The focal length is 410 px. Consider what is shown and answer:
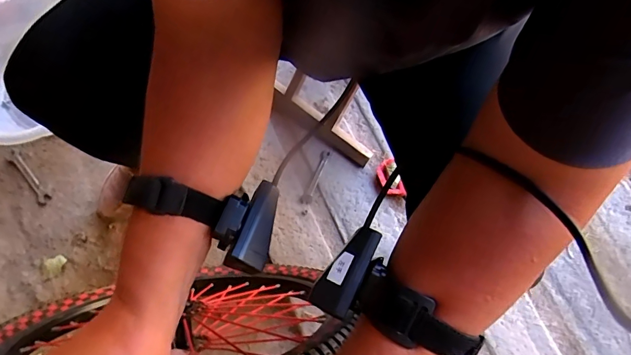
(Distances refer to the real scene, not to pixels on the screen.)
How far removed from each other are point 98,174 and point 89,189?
0.037 m

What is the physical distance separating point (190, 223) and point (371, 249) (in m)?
0.133

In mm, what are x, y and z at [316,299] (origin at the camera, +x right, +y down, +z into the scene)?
(1, 91, 306)

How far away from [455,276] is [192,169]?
0.636 feet

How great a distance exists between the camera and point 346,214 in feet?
2.715

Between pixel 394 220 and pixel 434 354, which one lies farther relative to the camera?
pixel 394 220

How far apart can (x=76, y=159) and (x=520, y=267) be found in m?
0.886

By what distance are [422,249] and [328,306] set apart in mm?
80

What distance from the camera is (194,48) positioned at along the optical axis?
0.286m

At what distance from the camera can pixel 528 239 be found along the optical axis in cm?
25.5

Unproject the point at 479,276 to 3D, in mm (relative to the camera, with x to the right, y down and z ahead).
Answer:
(103, 62, 259)

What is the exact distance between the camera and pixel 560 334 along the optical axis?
30.95 inches

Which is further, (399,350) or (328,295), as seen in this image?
(328,295)

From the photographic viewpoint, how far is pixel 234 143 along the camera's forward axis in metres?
0.310

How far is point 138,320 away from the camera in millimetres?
280

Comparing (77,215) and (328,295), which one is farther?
(77,215)

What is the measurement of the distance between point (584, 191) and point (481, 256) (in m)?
0.070

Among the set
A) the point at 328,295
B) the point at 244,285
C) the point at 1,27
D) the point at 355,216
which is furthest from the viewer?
the point at 1,27

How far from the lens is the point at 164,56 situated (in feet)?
0.961

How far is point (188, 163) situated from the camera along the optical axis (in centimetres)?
29.7

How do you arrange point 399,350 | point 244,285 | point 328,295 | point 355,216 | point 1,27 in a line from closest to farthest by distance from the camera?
point 399,350 → point 328,295 → point 244,285 → point 355,216 → point 1,27

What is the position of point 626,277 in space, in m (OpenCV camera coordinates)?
(0.604, 0.196, 0.805)

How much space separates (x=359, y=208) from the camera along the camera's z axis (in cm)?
82.1
